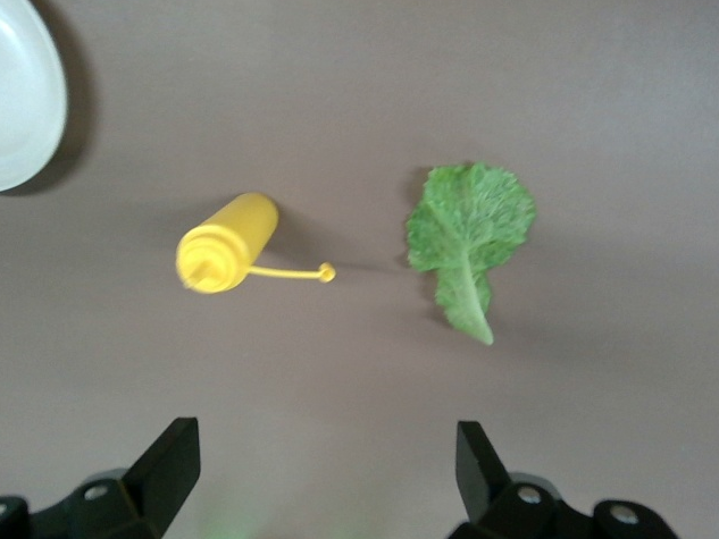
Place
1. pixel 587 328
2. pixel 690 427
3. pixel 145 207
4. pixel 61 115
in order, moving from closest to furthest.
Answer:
1. pixel 61 115
2. pixel 145 207
3. pixel 587 328
4. pixel 690 427

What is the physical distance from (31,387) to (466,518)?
0.545 m

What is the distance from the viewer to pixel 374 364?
481mm

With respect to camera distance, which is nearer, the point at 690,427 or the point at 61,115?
the point at 61,115

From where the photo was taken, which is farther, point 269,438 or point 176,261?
point 269,438

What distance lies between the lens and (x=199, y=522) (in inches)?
22.20

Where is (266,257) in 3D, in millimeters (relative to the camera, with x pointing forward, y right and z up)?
(441, -93, 12)

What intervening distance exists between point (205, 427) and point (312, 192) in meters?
0.308

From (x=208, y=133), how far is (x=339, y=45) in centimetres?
14.0

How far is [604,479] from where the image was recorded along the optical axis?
1.740ft

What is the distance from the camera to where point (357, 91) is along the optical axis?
1.271 feet

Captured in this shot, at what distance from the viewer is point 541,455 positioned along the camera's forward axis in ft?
1.705

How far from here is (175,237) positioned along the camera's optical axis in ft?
1.429

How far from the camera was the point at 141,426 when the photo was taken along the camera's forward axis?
514 millimetres

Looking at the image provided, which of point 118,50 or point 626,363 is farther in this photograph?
point 626,363

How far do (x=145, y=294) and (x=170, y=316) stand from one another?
34 mm

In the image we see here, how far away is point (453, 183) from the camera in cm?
40.5

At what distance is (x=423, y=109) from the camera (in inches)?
15.43

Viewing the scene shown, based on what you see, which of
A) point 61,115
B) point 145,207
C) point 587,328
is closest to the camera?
point 61,115

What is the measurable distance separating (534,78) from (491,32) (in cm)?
5.5

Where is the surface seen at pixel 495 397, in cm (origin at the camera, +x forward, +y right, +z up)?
(49.3, 15.4, -14.5)

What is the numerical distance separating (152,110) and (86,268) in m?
0.178

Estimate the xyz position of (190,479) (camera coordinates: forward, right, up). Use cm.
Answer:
(14.1, -5.5, -6.8)
